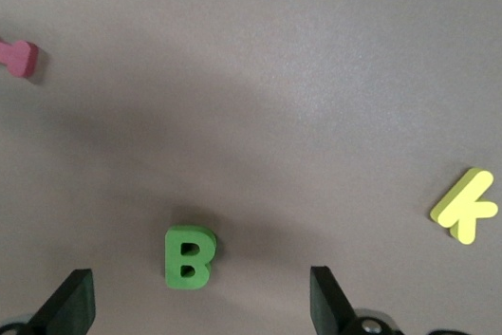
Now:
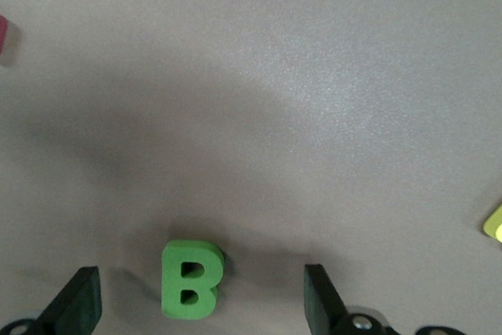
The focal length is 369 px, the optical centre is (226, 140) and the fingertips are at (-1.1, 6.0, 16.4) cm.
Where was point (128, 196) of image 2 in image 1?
[137, 186]
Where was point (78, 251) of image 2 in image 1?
[95, 232]
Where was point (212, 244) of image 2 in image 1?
[206, 228]
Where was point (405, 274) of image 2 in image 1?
[366, 253]
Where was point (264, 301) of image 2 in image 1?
[250, 273]
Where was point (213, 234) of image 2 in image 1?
[210, 215]
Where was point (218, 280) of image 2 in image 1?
[211, 257]
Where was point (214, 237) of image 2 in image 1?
[210, 218]
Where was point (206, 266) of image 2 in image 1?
[201, 246]
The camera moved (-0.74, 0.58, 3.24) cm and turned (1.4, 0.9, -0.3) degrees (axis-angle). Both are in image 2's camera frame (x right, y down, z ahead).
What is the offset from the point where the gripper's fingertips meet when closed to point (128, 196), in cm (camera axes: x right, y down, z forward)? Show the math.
Same point in image 1: (137, 186)
Lens distortion: small
Without the rotation = (137, 186) rotated by (-1.4, -0.9, 0.3) degrees = (130, 195)
Parallax in x = 130 - 128 = 2 px, too small to triangulate
Depth by eye ≈ 15.1 cm
Right of the camera = (x - centre x) · depth / focal length = (128 - 226) · 15.1 / 369 = -4.0 cm
Down from the camera = (y - centre y) · depth / focal length = (196 - 140) · 15.1 / 369 = 2.3 cm
Offset = (right, down, depth) - fingertips = (-4.0, 2.3, 15.1) - (-1.1, 6.0, 16.4) = (-2.9, -3.7, -1.3) cm
Is that point where the fingertips would close? no
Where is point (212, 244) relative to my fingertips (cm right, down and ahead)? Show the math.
Same point in image 1: (206, 228)
Lens distortion: small
Without the rotation = (206, 228) rotated by (-1.4, -0.9, 0.3) degrees = (200, 238)
Parallax in x = 200 - 212 = -12 px
Pixels from centre = 200 - 226 = -26 px
Depth = (focal length · move right - pixels from centre · move ahead) / parallax = (369 · (-0.74) - (-26) · 3.24) / (-12) = (-273.06 - (-84.24)) / (-12) = -188.82 / (-12) = 15.7 cm
Right of the camera = (x - centre x) · depth / focal length = (212 - 226) · 15.7 / 369 = -0.6 cm
Down from the camera = (y - centre y) · depth / focal length = (244 - 140) · 15.7 / 369 = 4.4 cm
Offset = (right, down, depth) - fingertips = (-0.6, 4.4, 15.7) - (-1.1, 6.0, 16.4) = (0.5, -1.6, -0.7) cm
Is that point where the fingertips would close? maybe
